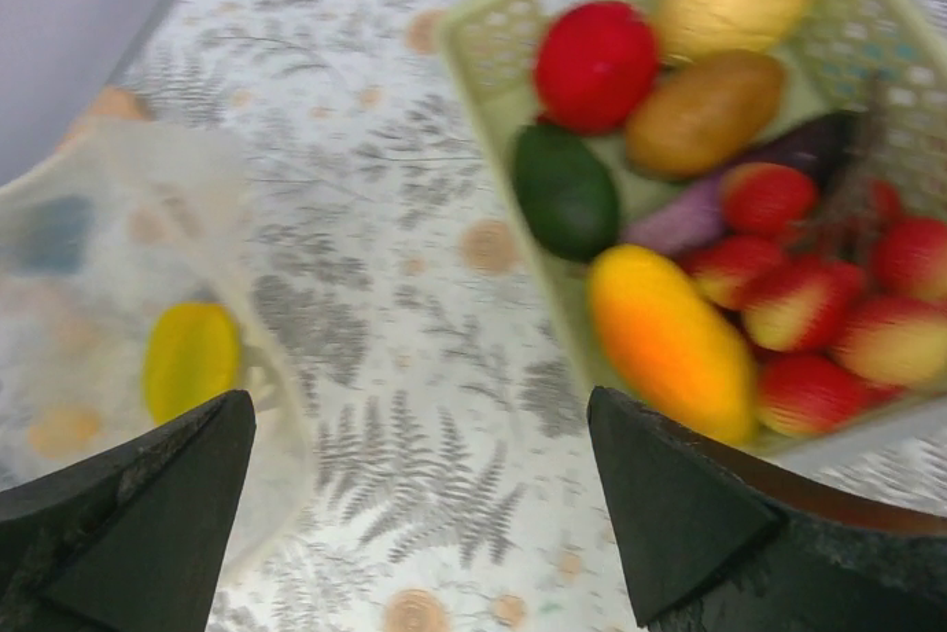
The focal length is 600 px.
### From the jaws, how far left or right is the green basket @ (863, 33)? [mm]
Right 227 millimeters

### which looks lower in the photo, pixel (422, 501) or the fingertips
Pixel (422, 501)

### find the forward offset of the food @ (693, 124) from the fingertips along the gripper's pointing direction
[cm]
Approx. 20.2 centimeters

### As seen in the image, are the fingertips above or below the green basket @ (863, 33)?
Below

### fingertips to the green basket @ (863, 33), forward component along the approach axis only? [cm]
Approx. 22.9 centimeters

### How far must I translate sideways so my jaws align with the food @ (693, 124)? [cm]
Right 14.4 centimeters

